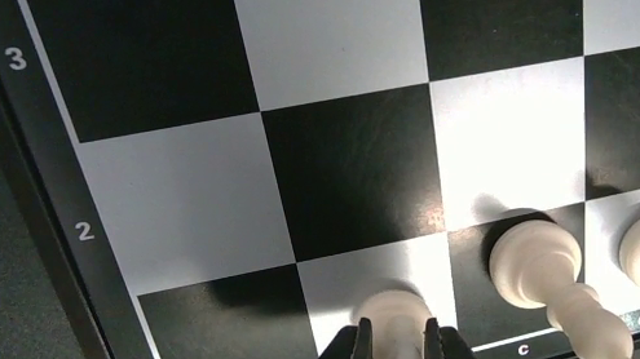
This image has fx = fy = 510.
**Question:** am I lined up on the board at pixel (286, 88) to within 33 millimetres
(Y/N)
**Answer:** N.

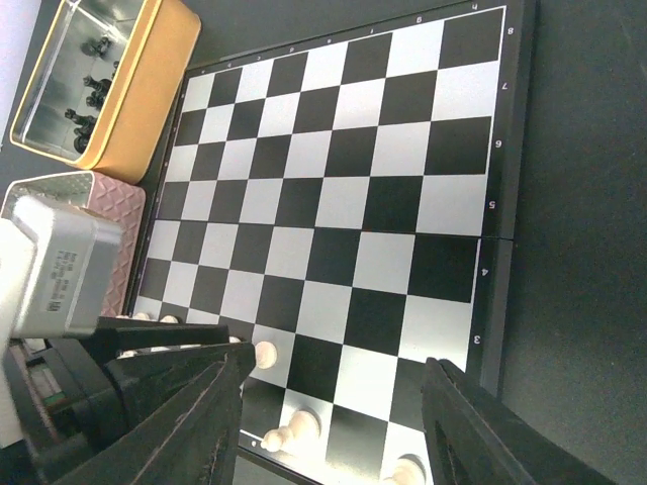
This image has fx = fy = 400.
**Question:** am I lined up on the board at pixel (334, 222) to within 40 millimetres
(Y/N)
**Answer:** Y.

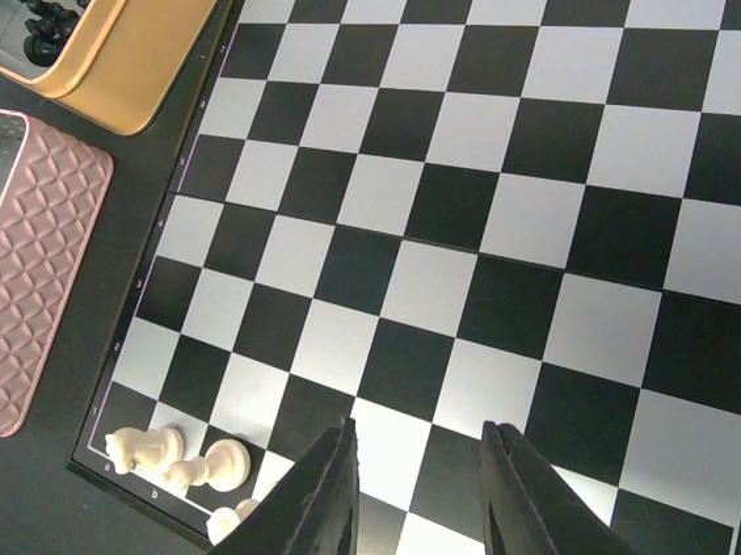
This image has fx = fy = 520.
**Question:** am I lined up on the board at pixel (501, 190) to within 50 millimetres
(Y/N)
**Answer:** Y.

